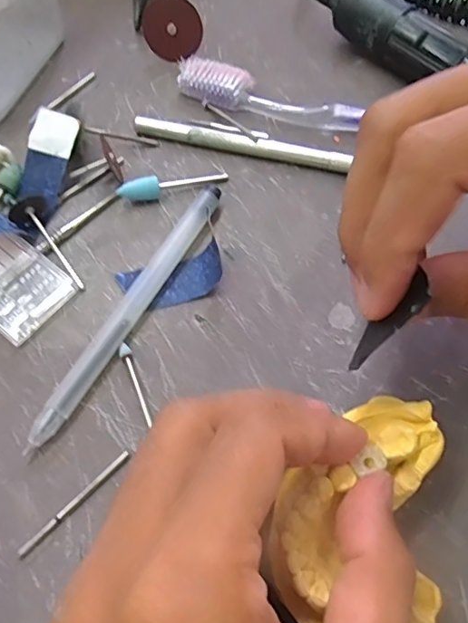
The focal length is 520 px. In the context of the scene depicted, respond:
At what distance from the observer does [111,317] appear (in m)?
0.205

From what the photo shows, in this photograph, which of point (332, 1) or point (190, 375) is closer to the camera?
point (190, 375)

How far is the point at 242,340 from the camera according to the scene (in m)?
0.202

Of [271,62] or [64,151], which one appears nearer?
[64,151]

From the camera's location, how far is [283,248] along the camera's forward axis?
0.223 meters

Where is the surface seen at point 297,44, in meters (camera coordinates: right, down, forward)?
(0.036, -0.151, 0.294)

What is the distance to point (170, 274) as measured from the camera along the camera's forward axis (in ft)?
0.708

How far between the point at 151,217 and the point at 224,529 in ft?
0.517

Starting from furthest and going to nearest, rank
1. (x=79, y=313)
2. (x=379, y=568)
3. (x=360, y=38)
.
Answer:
(x=360, y=38)
(x=79, y=313)
(x=379, y=568)

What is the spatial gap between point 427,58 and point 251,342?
0.565ft

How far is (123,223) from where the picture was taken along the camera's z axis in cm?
23.1

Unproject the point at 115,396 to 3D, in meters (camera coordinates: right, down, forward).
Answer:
(-0.043, 0.031, 0.191)

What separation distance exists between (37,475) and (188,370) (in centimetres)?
6.2

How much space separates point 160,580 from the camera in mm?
96

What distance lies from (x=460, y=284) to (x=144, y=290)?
119mm

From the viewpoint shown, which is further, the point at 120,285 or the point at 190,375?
the point at 120,285

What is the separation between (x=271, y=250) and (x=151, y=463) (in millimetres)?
120

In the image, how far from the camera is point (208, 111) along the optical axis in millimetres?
266

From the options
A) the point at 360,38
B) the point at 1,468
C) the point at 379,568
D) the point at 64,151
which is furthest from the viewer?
the point at 360,38

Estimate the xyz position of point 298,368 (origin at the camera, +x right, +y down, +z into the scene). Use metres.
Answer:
(0.024, 0.021, 0.195)

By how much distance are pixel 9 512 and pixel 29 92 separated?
0.212 m

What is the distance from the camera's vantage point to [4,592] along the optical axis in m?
0.160

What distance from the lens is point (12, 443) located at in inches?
7.22
